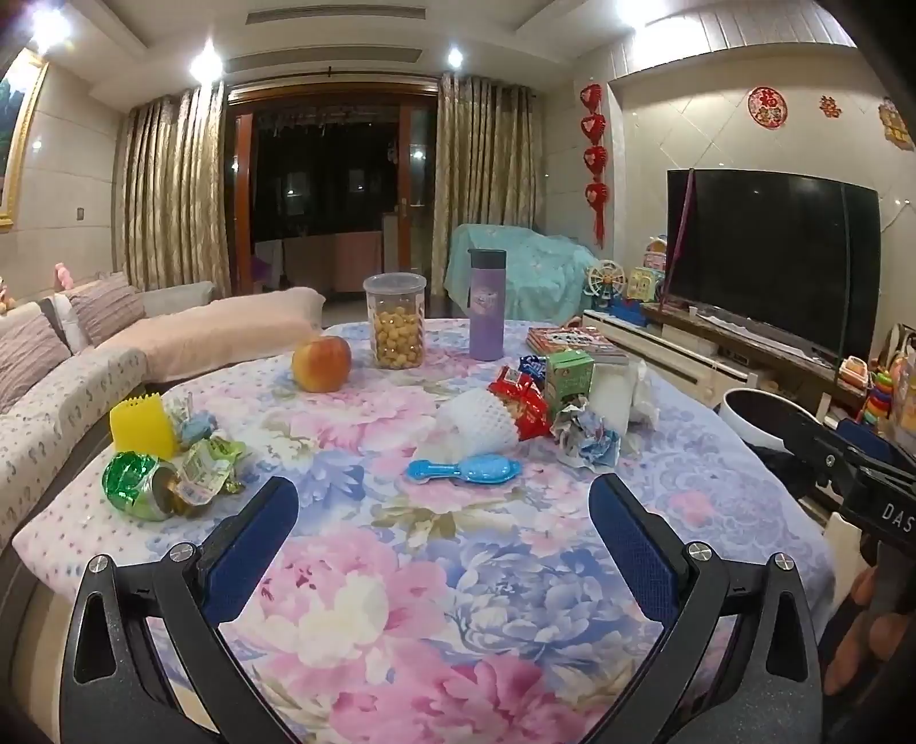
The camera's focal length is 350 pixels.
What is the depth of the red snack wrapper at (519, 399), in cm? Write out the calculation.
Actual size ≈ 8.5 cm
Edge pixels: (501, 370), (542, 435)
Size in the image = √((542 − 501)² + (435 − 370)²) = 77 px
Distance from the camera = focal length × actual size / size in the image = 350 × 8.5 / 77 = 38.6 cm
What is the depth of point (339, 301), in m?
3.791
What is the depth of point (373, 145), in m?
3.061
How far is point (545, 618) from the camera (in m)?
0.178
